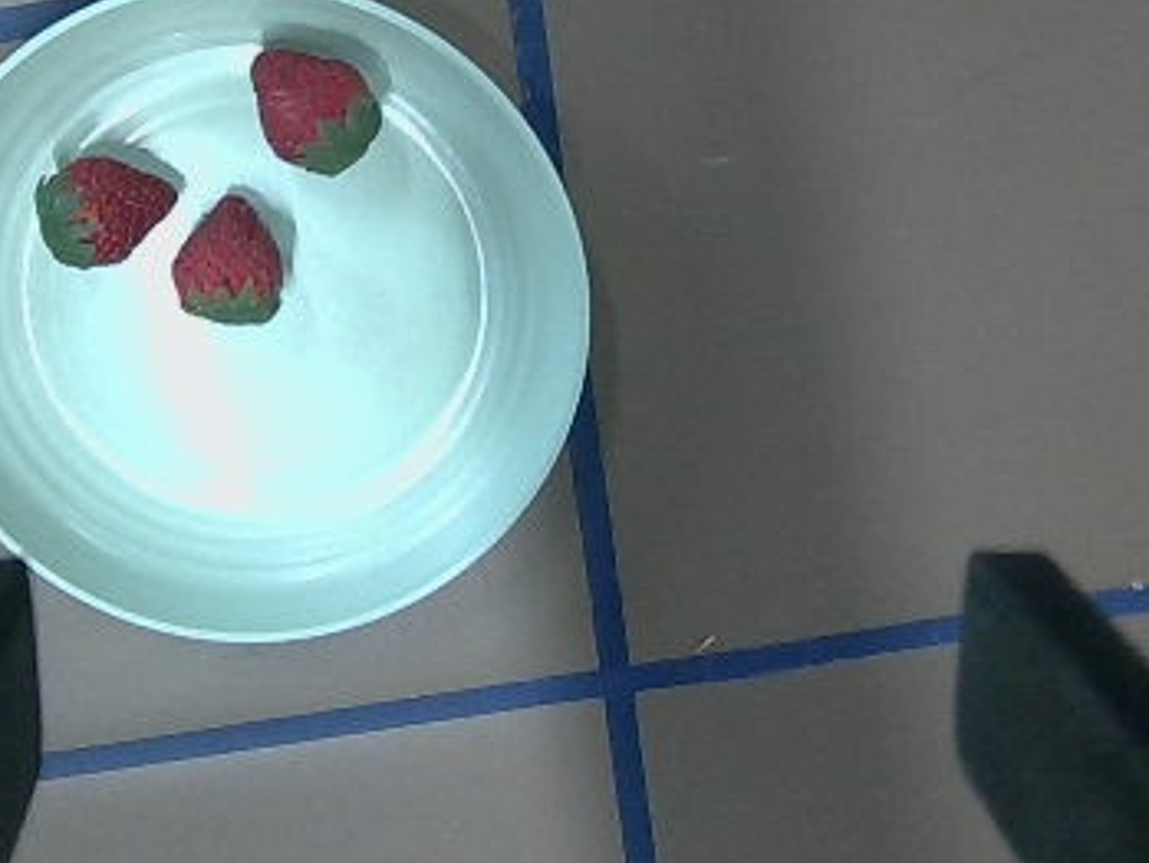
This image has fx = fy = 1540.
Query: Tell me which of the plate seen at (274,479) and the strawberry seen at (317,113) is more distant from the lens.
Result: plate
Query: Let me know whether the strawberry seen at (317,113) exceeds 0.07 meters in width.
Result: no
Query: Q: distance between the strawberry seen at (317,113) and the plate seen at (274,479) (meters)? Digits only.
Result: 0.125
